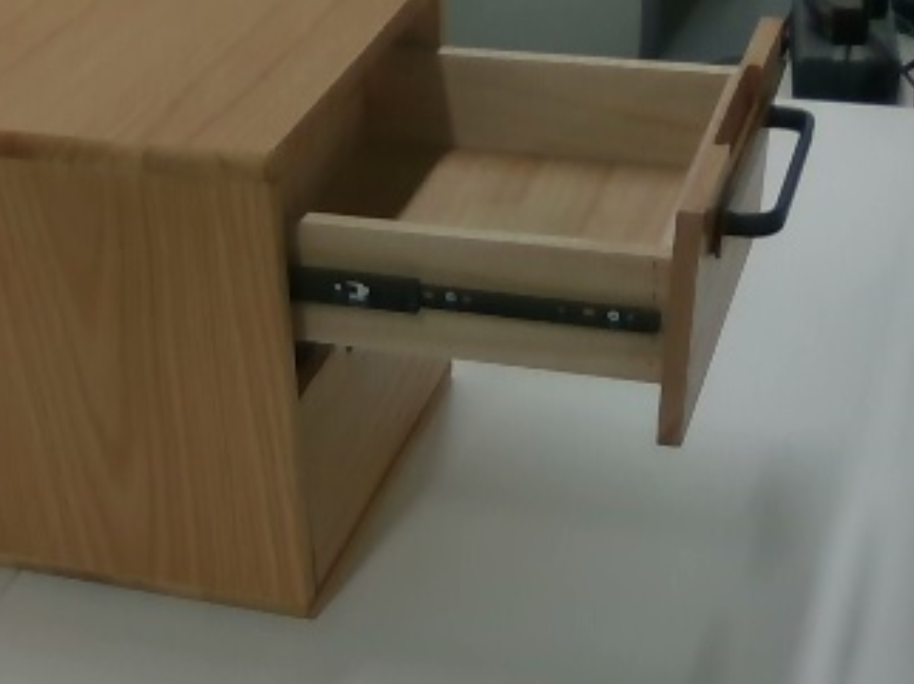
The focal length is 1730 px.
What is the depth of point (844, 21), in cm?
105.9
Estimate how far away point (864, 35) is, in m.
1.07
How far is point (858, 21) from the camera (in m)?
1.06
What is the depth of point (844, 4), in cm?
105.5
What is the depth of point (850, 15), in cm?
105.6
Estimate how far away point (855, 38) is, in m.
1.06
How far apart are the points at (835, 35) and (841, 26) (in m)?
0.006
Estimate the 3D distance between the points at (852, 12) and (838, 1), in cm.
1.1
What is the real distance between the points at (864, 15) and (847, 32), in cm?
1.4
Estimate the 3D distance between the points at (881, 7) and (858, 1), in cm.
6.4
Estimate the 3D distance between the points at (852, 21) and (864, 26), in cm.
1.1
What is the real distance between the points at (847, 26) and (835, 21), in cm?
0.8
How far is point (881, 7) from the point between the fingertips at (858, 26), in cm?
2.6
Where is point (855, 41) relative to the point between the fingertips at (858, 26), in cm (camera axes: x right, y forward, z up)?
-0.9, -2.4, -1.6
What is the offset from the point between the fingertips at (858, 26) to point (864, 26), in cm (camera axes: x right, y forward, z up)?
-0.6, -3.2, -0.9
